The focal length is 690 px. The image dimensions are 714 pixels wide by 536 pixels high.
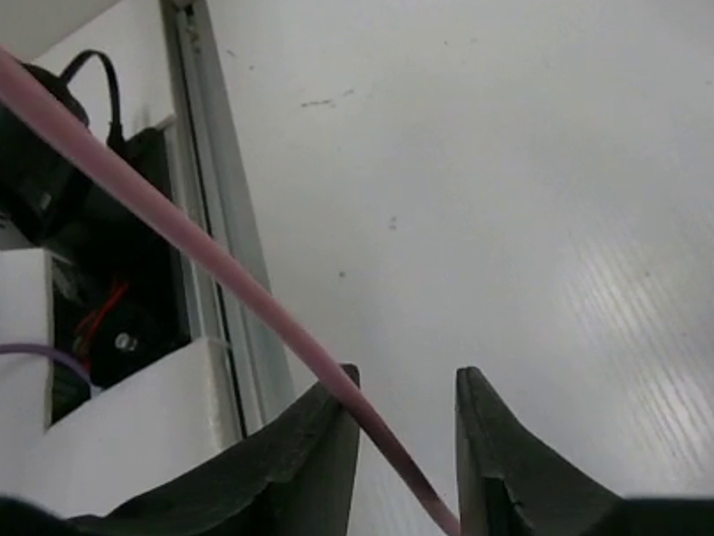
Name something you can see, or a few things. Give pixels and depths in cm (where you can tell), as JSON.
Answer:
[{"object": "pink cable", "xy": [171, 235]}, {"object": "white table", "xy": [646, 191], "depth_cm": 32.2}]

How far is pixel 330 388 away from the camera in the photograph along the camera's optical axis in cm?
12.6

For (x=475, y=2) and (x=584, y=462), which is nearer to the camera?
(x=584, y=462)

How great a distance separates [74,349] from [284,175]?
178 mm

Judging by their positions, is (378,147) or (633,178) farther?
(378,147)

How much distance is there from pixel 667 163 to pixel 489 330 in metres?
0.119

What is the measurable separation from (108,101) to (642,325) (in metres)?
0.468

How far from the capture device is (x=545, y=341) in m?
0.312

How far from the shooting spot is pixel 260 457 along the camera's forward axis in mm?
94

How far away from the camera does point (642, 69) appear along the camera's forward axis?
356mm

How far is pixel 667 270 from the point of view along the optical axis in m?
0.299

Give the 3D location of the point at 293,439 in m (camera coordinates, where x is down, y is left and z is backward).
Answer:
(0.025, 0.009, -0.099)

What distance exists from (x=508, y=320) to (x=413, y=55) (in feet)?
0.674

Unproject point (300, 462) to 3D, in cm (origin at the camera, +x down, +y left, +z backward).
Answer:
(2.5, 0.7, -9.0)

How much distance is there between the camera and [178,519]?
7.0cm

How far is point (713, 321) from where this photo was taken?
278 mm

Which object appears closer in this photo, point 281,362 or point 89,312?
point 281,362

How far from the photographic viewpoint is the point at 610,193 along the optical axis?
0.331m
